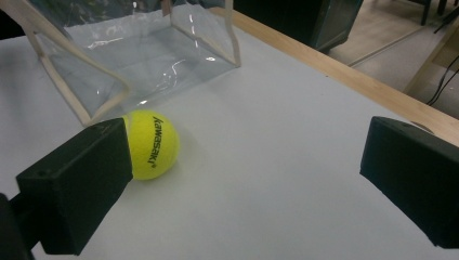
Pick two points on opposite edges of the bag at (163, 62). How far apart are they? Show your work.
True span ≈ 31.3 cm
Opposite edges: (43, 62), (239, 62)
Span in the image = 239 − 43 = 196 px
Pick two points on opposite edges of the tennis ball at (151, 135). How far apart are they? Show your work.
True span ≈ 5.9 cm
Opposite edges: (147, 110), (159, 174)
Span in the image = √((159 − 147)² + (174 − 110)²) = 65 px
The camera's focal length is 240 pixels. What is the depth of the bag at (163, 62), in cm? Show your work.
Depth = focal length × true span / span in the image = 240 × 31.3 / 196 = 38.3 cm
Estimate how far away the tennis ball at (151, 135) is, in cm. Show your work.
Depth = focal length × true span / span in the image = 240 × 5.9 / 65 = 21.8 cm
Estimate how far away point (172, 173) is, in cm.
24.4
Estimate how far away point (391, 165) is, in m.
0.07
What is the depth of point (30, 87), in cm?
33.0
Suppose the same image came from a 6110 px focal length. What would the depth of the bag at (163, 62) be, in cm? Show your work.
Depth = focal length × true span / span in the image = 6110 × 31.3 / 196 = 975.7 cm
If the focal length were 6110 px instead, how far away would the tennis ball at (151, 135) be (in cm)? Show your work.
Depth = focal length × true span / span in the image = 6110 × 5.9 / 65 = 554.6 cm
